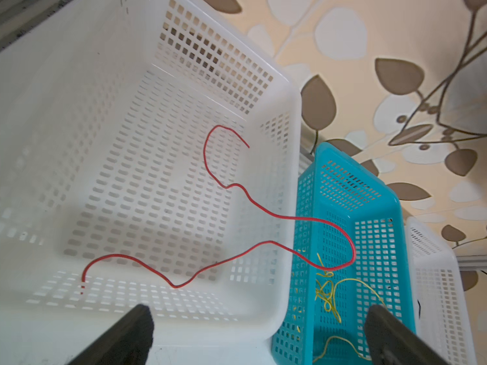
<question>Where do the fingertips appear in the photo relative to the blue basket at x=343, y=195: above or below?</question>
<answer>below</answer>
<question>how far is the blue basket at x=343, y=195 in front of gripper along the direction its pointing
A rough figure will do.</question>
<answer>approximately 35 cm</answer>
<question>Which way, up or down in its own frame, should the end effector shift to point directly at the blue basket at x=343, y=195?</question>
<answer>down</answer>
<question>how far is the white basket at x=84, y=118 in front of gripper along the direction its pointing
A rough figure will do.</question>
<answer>approximately 17 cm</answer>
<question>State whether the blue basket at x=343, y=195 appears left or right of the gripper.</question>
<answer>right</answer>
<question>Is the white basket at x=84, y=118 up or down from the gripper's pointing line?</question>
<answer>up</answer>
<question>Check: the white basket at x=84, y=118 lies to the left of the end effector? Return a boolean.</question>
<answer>true</answer>
